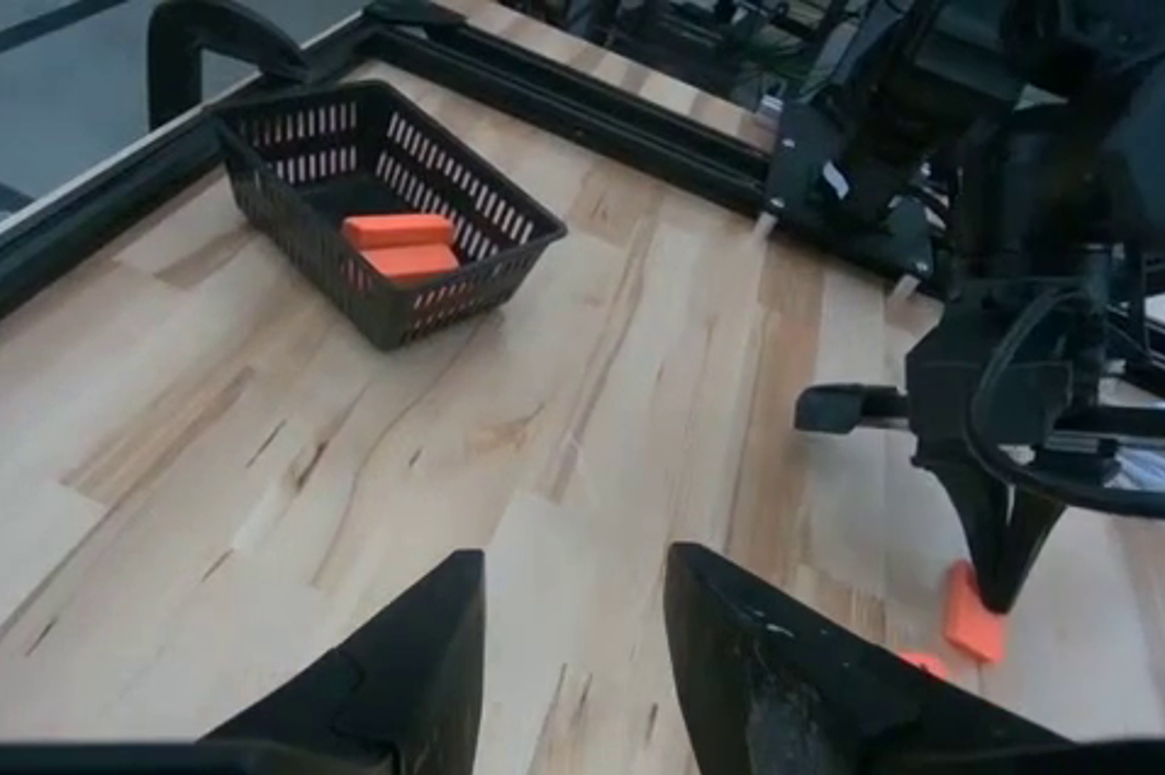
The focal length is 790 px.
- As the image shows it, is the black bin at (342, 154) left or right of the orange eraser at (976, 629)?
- left
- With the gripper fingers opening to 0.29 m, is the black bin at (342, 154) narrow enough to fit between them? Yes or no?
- yes
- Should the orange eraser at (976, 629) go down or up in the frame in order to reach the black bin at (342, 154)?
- up
